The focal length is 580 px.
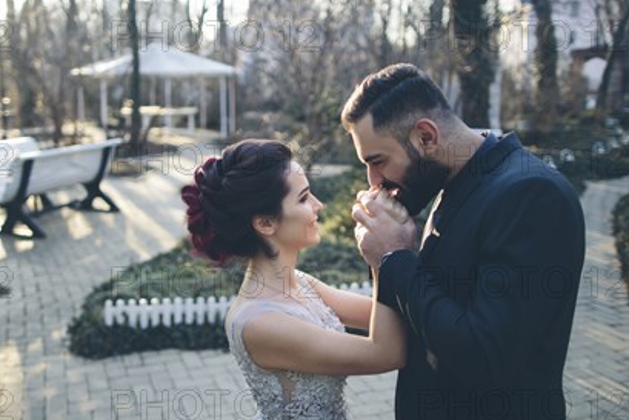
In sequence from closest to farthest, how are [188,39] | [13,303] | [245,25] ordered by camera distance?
[13,303]
[245,25]
[188,39]

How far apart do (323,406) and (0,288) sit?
5.83 m

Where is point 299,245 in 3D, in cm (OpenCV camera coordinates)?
(-6, 14, 231)

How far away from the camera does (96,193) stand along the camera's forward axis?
11.0 metres

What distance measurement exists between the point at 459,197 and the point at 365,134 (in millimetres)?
369

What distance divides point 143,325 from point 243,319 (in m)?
3.84

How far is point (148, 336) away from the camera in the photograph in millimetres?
5561

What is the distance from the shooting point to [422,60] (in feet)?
45.7

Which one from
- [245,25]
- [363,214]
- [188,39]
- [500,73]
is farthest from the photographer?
[188,39]

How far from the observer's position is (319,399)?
232 centimetres

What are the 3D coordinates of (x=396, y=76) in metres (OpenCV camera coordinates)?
(0.27, -0.44, 1.96)

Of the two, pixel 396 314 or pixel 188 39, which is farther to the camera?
pixel 188 39

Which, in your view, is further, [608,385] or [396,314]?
[608,385]

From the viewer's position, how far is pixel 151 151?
740 inches

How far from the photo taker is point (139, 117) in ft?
56.8

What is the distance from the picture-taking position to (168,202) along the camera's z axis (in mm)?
12108

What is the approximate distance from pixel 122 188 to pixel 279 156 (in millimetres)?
12050

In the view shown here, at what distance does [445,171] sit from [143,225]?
29.2ft

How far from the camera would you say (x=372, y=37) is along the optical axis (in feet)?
44.0

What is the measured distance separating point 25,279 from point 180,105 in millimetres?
23939

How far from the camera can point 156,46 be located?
20.1 meters

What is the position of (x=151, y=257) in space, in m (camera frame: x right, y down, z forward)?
(-2.38, 0.69, 8.33)

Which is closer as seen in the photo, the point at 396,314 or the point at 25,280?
the point at 396,314
